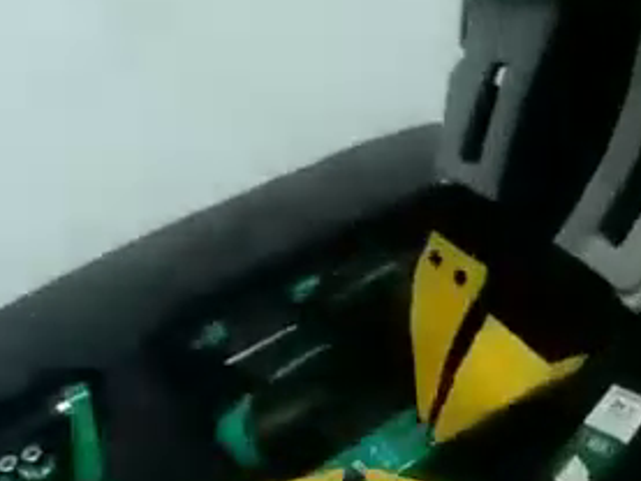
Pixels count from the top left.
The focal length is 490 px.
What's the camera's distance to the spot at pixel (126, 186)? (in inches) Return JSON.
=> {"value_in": 17.8}
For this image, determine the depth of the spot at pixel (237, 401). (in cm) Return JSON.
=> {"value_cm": 17.4}
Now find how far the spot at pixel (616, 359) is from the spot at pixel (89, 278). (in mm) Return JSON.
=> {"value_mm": 386}
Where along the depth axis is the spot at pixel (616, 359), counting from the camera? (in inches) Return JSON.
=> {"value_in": 5.7}
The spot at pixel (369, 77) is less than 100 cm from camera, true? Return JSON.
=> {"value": true}
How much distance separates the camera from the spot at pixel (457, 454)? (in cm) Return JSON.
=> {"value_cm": 13.0}
